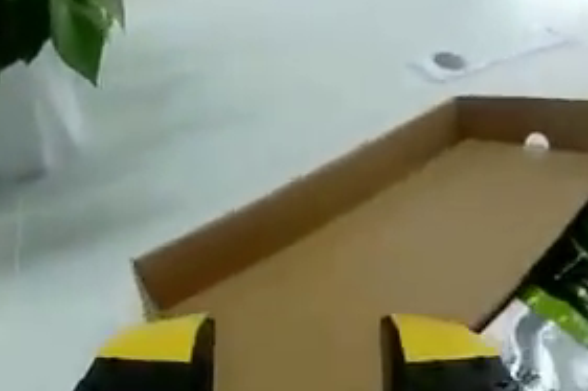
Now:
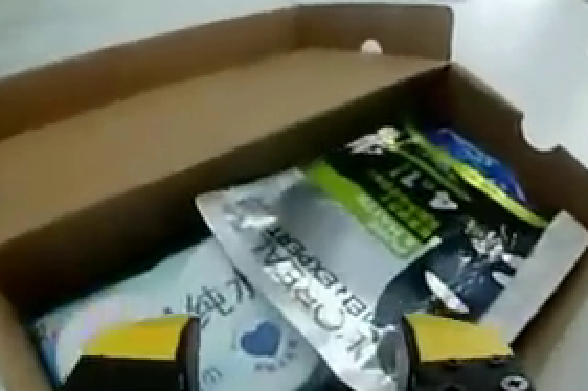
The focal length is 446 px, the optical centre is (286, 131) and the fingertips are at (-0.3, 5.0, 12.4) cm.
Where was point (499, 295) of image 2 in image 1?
out of view
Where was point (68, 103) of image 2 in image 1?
[252, 247]
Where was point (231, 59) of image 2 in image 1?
[404, 169]
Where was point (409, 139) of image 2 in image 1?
out of view
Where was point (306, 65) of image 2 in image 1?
[477, 167]
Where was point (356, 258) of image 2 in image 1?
[582, 377]
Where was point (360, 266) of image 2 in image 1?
[587, 384]
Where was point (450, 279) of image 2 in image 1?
out of view
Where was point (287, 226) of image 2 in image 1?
[527, 363]
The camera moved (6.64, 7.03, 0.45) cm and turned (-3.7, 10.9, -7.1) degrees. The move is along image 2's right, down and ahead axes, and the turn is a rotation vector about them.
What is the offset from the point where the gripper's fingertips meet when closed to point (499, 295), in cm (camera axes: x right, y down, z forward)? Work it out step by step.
In image 1: out of view, so can't triangulate
Estimated depth: about 17.6 cm
Right of the camera: about 9.6 cm
Down from the camera: about 7.5 cm
Offset = (right, down, depth) - fingertips = (9.6, 7.5, 17.6) - (-0.3, 5.0, 12.4) = (9.9, 2.5, 5.2) cm
Would the fingertips close on that exact spot? no
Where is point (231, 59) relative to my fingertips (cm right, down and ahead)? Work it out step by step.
In image 1: (404, 169)
Lens distortion: small
Corrected for the turn = (404, 169) rotated by (3.7, -10.9, 7.1) degrees = (313, 148)
Shift in y = 148 - 59 = 89 px
Pixels from centre = 148 - 131 = 17 px
Depth = (focal length * move down - pixels from centre * move ahead) / shift = (446 * 7.03 - 17 * 0.45) / 89 = (3135.38 - 7.65) / 89 = 3127.73 / 89 = 35.1 cm
Right of the camera: about -4.5 cm
Down from the camera: about -5.8 cm
Offset = (right, down, depth) - fingertips = (-4.5, -5.8, 35.1) - (-0.3, 5.0, 12.4) = (-4.2, -10.8, 22.7) cm
Would the fingertips close on that exact spot? no
